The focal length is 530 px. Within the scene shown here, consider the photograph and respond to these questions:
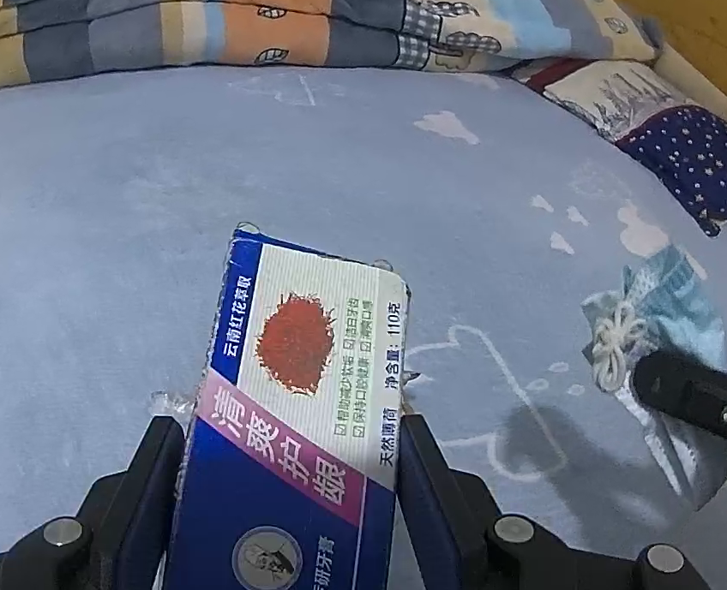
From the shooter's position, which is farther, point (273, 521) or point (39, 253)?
point (39, 253)

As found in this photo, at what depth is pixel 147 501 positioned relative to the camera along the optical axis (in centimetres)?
8.5

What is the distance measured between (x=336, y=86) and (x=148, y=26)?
0.960 ft

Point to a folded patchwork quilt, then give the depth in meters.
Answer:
(163, 21), 0.653 meters

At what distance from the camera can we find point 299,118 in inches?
24.22

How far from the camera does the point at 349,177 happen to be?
52.0cm

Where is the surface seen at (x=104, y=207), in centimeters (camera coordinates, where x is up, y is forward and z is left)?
(7.7, 41.5, 22.4)

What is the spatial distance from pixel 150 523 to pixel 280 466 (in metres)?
0.031

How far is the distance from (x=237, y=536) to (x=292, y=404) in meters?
0.031

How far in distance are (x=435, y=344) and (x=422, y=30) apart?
64.3 cm

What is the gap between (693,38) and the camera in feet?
3.035

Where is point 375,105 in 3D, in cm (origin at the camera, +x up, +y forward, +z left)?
(26.0, 69.5, -2.2)

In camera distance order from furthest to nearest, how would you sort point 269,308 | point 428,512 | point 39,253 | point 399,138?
point 399,138 > point 39,253 > point 269,308 > point 428,512

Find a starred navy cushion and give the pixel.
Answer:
[711, 168]

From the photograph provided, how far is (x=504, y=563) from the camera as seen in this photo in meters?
0.074

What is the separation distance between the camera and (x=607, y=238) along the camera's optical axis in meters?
0.530

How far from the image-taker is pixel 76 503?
0.728 ft

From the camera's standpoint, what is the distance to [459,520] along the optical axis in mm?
84

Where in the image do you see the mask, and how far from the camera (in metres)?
(669, 305), 0.150 metres

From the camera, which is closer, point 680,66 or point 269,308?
point 269,308

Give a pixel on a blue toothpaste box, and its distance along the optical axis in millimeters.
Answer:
[291,492], 104 millimeters
